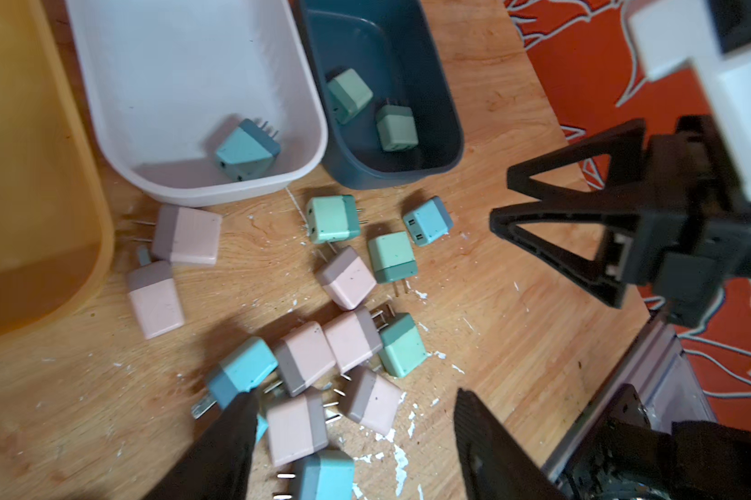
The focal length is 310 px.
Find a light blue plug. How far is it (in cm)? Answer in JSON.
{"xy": [248, 151], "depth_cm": 27.1}
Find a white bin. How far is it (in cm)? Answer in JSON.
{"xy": [190, 52], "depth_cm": 29.8}
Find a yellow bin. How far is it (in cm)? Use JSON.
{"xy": [12, 239], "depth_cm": 21.1}
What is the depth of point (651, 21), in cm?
12.3
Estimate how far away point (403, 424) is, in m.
0.303
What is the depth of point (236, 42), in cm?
32.1
